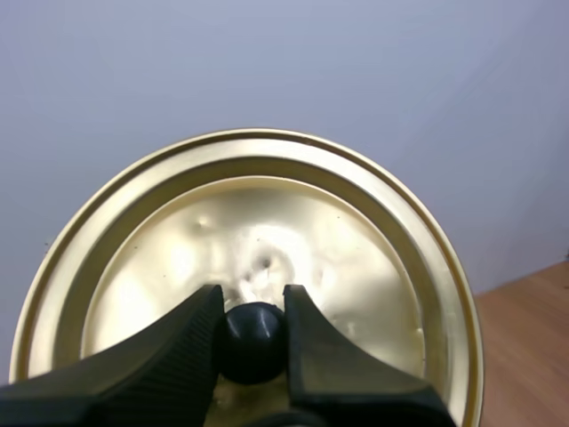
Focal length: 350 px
distance camera to the spot at pixel [100, 376] (centimetres):
6.1
distance camera to the spot at pixel [227, 249] (centimetres):
15.0
distance camera to the spot at pixel [476, 349] (centimetres):
13.6
distance camera to the spot at pixel [380, 147] (centimetres):
43.9
distance camera to the spot at pixel [318, 350] (centimetres):
7.3
distance camera to the spot at pixel [268, 369] (centimetres):
10.9
the spot at pixel [106, 89] z-depth (centimetres):
30.7
